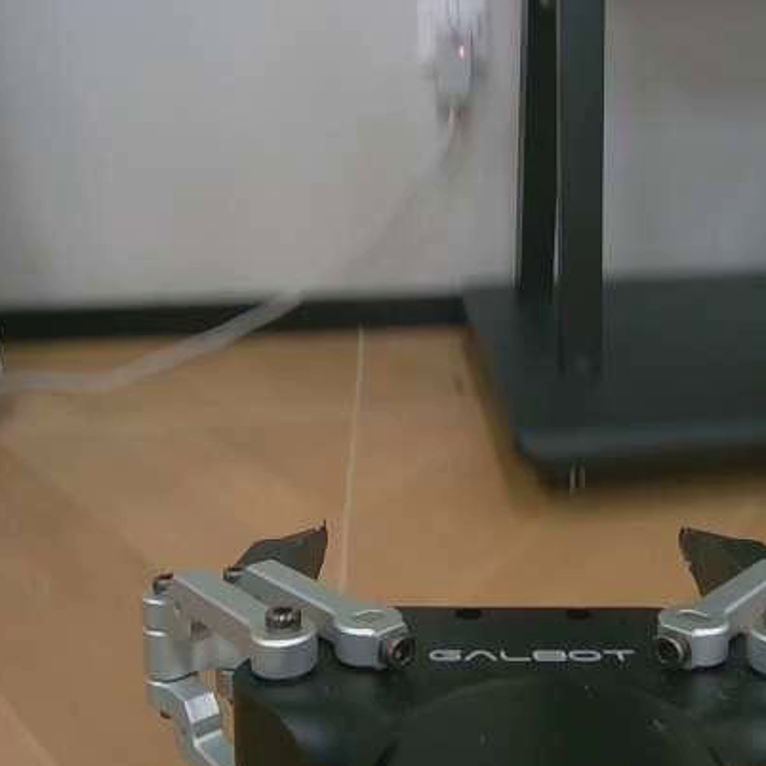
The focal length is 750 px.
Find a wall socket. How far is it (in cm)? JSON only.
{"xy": [454, 4], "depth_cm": 87.4}
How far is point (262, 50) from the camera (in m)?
0.876
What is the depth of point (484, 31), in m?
0.882
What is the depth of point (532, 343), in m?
0.797
